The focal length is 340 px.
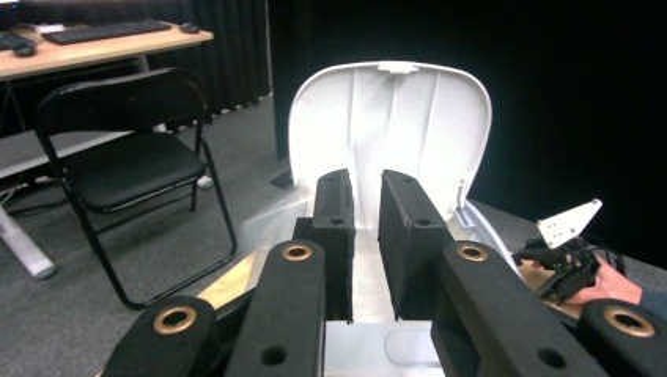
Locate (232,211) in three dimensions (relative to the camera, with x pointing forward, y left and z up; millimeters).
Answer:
(1632, 485, -107)

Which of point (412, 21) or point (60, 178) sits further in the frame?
point (412, 21)

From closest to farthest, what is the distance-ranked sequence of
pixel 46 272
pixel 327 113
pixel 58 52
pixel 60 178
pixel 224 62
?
pixel 327 113 < pixel 60 178 < pixel 58 52 < pixel 46 272 < pixel 224 62

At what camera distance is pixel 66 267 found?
4.295ft

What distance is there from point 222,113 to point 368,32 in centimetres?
147.0

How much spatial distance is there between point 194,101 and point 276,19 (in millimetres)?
624

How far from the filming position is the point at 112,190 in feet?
3.328

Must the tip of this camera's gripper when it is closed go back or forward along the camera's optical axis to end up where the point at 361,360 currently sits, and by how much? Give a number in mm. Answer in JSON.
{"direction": "forward", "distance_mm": 82}

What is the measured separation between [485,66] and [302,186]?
3.848 ft

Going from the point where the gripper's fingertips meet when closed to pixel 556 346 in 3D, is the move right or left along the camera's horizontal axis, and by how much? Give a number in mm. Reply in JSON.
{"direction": "right", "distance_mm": 23}

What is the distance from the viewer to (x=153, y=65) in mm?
1920

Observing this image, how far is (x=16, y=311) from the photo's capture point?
1.148 meters

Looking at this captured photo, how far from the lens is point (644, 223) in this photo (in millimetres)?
1203

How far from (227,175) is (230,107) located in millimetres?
834

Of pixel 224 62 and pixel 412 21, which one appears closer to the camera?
pixel 412 21

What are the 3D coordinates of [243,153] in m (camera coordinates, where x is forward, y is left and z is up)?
(2.067, 0.548, 0.217)

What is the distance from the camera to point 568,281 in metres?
0.472

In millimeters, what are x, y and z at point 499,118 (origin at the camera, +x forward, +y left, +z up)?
(1296, -632, 268)

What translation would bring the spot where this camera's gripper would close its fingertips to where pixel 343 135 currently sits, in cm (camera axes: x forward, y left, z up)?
(17.4, 0.1, 5.2)

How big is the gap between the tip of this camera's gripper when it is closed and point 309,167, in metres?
0.188

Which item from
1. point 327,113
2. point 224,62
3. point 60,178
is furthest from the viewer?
point 224,62

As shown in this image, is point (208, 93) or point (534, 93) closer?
point (534, 93)

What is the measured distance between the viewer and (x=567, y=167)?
1.251 meters

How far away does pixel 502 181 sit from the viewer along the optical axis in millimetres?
1424

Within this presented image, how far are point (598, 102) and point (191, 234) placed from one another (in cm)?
160.0

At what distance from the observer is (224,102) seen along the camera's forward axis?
8.006 feet

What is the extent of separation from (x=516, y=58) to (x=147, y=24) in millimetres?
1459
